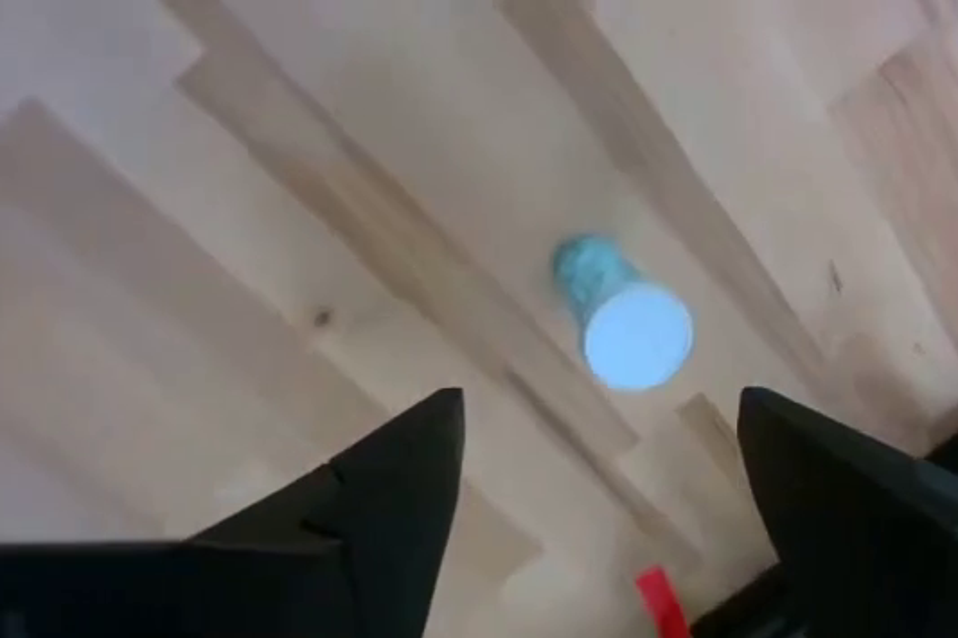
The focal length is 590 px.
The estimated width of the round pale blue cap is 0.026 meters.
